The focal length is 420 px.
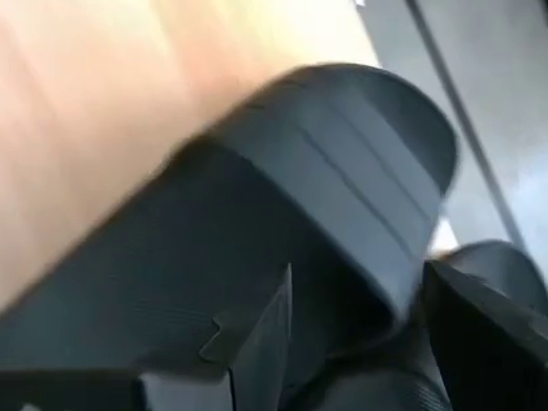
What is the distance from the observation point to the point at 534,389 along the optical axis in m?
0.057

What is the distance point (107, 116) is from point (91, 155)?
30mm

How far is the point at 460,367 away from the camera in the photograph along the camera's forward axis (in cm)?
8.0

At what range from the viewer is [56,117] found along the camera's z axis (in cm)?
30.4

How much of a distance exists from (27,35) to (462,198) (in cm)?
168.4

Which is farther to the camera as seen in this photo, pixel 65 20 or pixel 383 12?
pixel 383 12

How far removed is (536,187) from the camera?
1845mm

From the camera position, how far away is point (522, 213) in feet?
5.807

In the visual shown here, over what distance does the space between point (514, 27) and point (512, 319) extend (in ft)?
8.237

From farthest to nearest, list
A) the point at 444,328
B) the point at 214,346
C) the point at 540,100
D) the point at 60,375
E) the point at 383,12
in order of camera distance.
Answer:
the point at 540,100, the point at 383,12, the point at 444,328, the point at 214,346, the point at 60,375

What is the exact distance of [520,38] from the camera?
2056mm

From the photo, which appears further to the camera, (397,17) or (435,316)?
(397,17)

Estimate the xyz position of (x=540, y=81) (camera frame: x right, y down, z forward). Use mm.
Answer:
(1388, -650, 2042)

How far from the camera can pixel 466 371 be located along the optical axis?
3.04 inches

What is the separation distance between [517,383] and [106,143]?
299 mm

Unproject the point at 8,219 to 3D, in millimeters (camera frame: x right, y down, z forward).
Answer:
(-163, 8, 281)

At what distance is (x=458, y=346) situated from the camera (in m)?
0.081

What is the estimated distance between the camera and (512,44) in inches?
79.27

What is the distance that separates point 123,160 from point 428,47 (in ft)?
5.977

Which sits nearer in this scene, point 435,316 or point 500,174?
point 435,316

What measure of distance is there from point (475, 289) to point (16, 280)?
0.906 ft

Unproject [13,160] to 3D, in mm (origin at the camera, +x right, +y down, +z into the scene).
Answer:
(-165, -29, 289)

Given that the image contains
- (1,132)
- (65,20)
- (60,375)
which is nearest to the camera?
(60,375)
